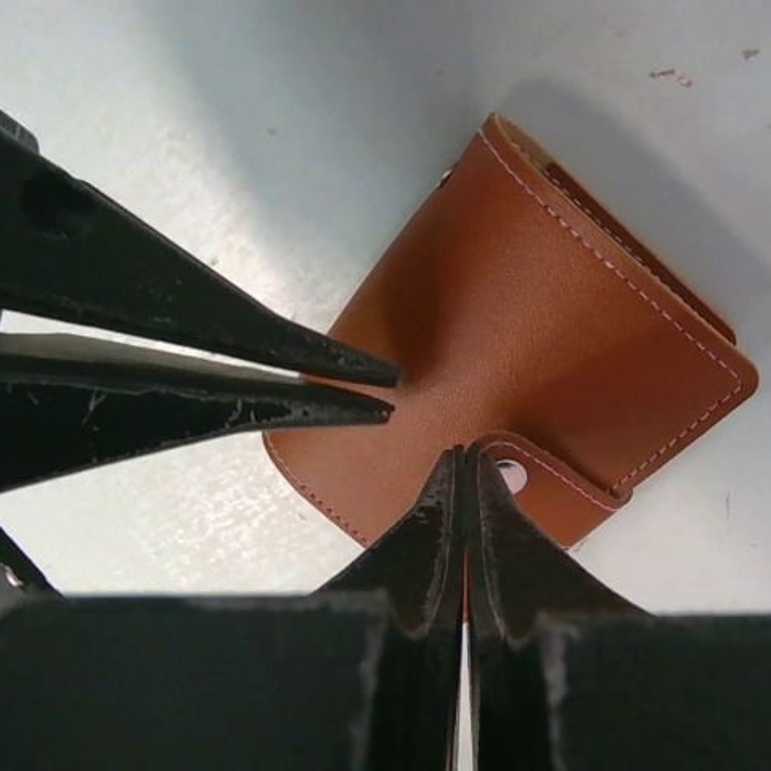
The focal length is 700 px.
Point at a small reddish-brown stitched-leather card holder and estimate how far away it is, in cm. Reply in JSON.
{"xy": [574, 362], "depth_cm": 14.5}
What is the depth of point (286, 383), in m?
0.13
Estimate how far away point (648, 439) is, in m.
0.15
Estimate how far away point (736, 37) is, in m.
0.13
